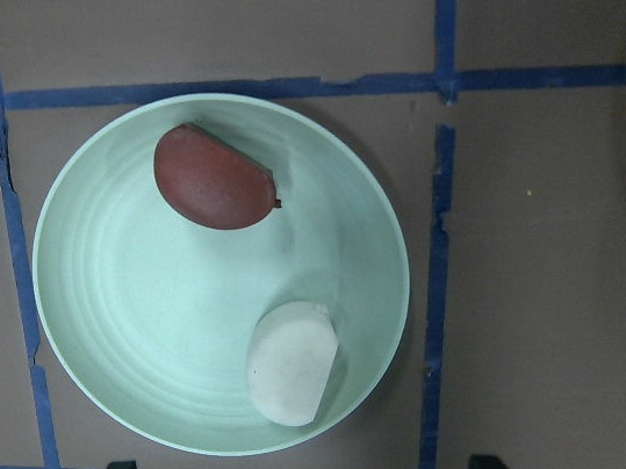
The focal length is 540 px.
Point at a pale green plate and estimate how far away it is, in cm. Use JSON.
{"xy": [155, 298], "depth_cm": 31.4}
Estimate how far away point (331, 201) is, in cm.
28.7
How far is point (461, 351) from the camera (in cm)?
31.0
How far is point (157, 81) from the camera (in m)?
0.285
